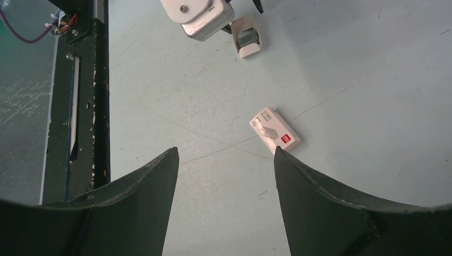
the small white box breadth:
33 mm
the small white box observed depth:
262 mm
the small white box overall length:
56 mm
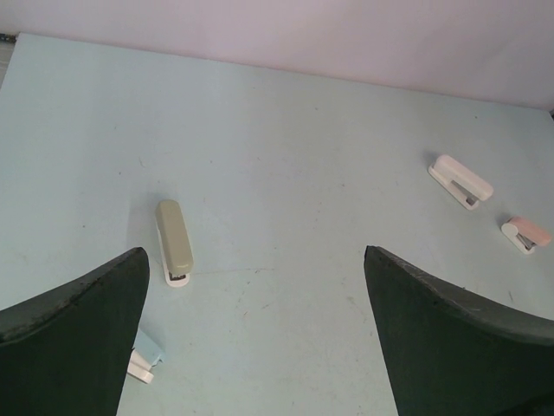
the white stapler at (465, 185) breadth:
49 mm
the white stapler at (465, 185) observed depth:
631 mm
the white stapler at (465, 185) overall length:
101 mm
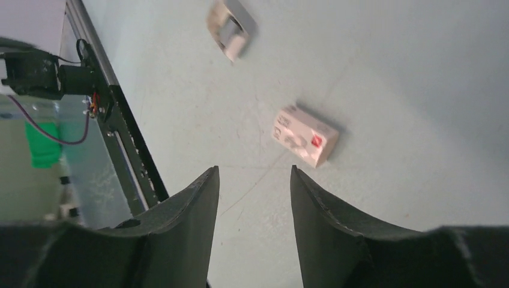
the small box at (301, 132) breadth:
34 mm
the small box at (301, 132) observed depth:
221 mm
the small box at (301, 132) overall length:
57 mm
